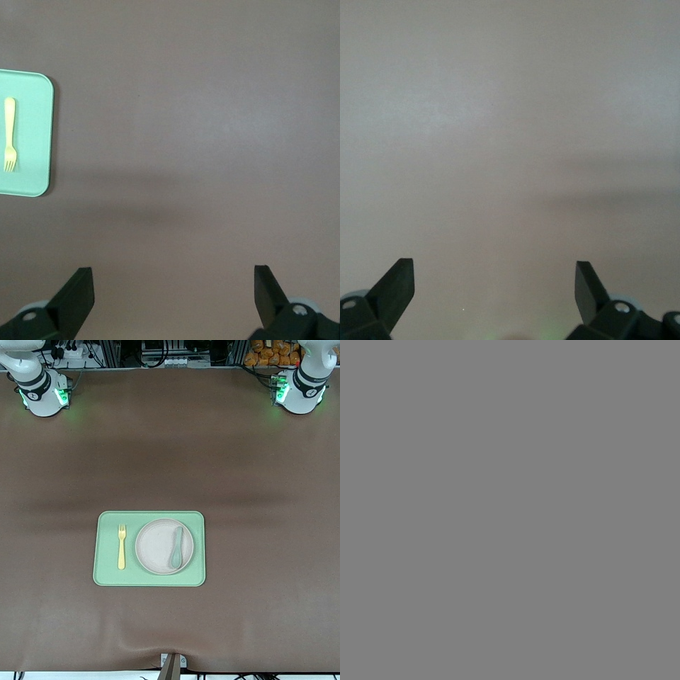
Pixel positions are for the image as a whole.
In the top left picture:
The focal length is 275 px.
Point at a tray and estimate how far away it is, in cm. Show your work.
Position in the image: (31, 128)
Endpoints: (3, 194), (9, 70)
Size in the image = sqrt((9 - 3)^2 + (194 - 70)^2) = 124 px
Actual size ≈ 26.8 cm
Distance from the camera = focal length * actual size / size in the image = 275 * 26.8 / 124 = 59.4 cm
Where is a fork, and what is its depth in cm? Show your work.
Position in the image: (9, 135)
Endpoints: (10, 171), (11, 97)
Size in the image = sqrt((11 - 10)^2 + (171 - 97)^2) = 74 px
Actual size ≈ 16.0 cm
Distance from the camera = focal length * actual size / size in the image = 275 * 16.0 / 74 = 59.5 cm
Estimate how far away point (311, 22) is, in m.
0.57
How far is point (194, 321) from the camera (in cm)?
63.5
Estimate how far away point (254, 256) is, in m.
0.62
